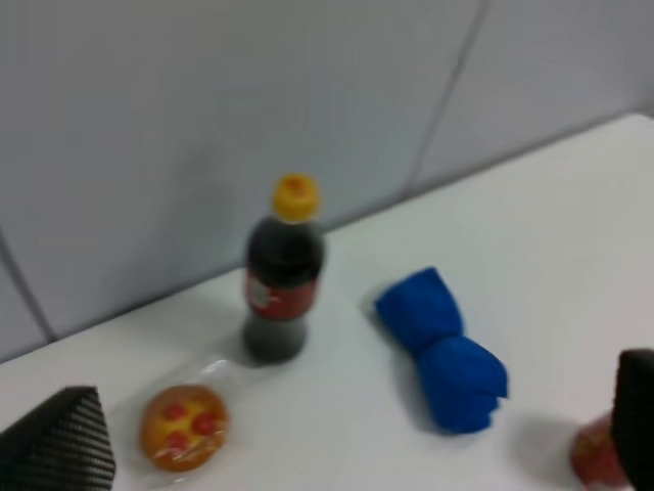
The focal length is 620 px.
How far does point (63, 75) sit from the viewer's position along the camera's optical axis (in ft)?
1.16

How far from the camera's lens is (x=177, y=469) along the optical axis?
46.6 cm

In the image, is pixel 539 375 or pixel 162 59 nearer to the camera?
pixel 162 59

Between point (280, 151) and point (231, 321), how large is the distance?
168 mm

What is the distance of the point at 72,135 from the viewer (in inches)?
15.38

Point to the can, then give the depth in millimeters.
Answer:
(596, 454), 507 millimeters

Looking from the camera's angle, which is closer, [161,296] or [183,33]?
[183,33]

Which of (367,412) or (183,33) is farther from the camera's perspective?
(367,412)

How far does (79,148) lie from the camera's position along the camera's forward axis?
1.330 feet

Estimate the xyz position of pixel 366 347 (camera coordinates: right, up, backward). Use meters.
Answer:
(0.033, -0.095, -0.599)

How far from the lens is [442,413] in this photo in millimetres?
534

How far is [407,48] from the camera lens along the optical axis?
20.08 inches

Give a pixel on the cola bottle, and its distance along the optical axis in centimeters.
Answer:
[286, 271], 43.6 centimeters

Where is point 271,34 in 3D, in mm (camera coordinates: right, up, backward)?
(-41, 144, -419)

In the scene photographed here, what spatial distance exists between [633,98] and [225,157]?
2.102ft

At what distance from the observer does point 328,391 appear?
55.9cm

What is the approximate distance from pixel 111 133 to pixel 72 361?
0.22 meters

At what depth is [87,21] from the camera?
336mm

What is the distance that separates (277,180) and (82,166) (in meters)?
0.18
